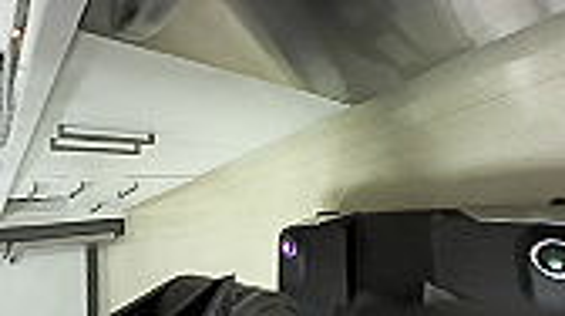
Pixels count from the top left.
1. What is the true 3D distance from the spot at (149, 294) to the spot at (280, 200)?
0.994 metres.
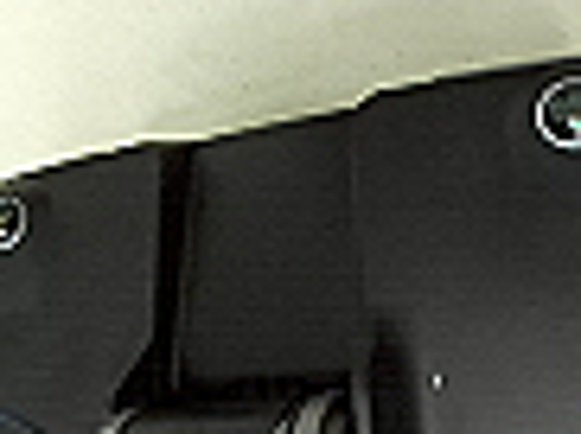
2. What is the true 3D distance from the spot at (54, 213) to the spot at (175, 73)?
0.377 metres.
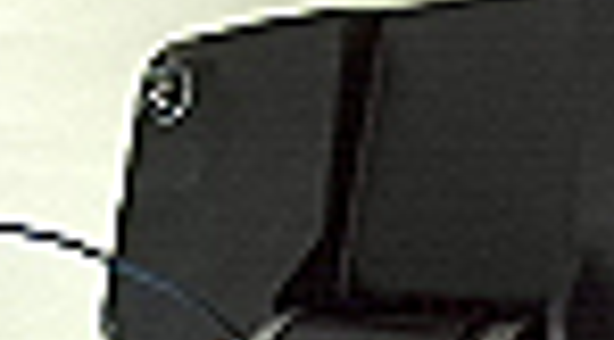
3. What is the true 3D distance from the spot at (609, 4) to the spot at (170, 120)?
0.389 metres.
